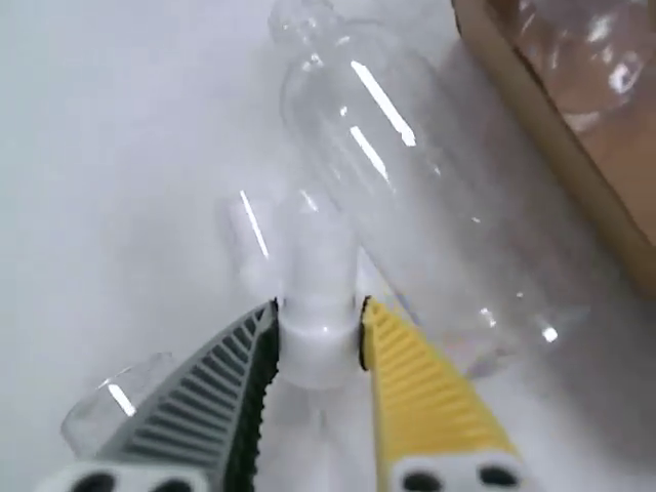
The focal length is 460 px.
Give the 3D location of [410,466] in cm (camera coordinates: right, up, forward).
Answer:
(1.5, -3.8, 8.0)

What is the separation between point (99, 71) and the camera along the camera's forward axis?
0.497 feet

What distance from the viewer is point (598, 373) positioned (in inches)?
5.03

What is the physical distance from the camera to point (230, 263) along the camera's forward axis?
0.490ft

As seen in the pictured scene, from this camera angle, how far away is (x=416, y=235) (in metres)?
0.14

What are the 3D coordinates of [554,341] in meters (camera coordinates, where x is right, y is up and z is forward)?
(0.065, -0.028, 0.130)

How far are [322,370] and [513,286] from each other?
0.06 metres

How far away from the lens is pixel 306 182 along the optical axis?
0.471ft

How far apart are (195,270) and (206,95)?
0.06 metres

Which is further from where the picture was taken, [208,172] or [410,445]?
[208,172]

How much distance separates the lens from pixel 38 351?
17.1 cm

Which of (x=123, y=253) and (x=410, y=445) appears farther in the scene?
(x=123, y=253)

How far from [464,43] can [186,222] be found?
100mm

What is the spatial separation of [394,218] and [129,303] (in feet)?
0.31

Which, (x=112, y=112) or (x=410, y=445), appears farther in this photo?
(x=112, y=112)

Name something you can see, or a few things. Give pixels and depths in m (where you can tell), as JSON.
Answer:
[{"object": "clear bottle", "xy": [409, 175]}, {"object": "table", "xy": [103, 154], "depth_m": 0.155}, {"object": "cardboard box", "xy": [555, 133], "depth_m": 0.117}]

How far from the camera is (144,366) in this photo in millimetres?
161

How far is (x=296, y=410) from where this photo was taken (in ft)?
0.49
